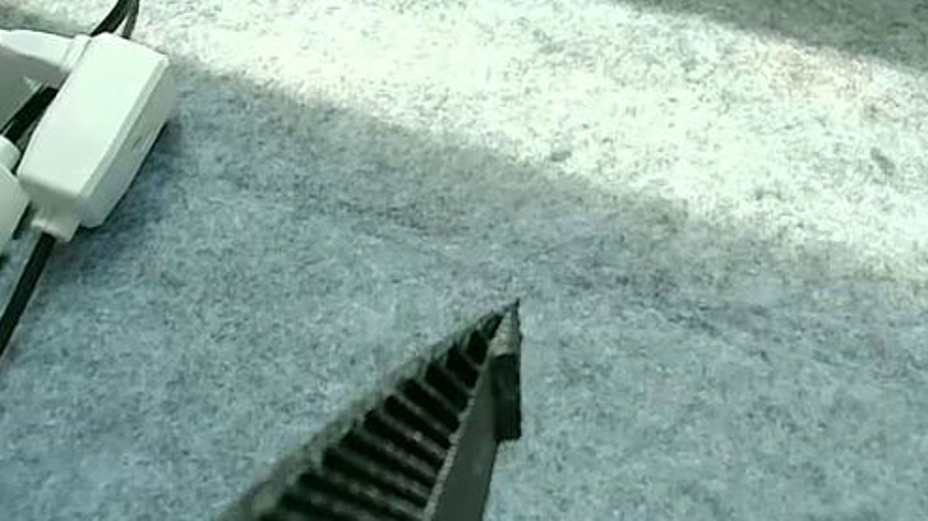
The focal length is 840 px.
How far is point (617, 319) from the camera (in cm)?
22.4
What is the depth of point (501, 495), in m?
0.20
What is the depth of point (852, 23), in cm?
29.2
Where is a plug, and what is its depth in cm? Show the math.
Location: (92, 139)
Edge pixels: (41, 229), (145, 47)
Size in pixels = √((145 - 41)² + (229 - 47)²) = 210 px
Physical size ≈ 5.5 cm
Distance = focal length · physical size / size in pixels = 840 · 5.5 / 210 = 22.0 cm
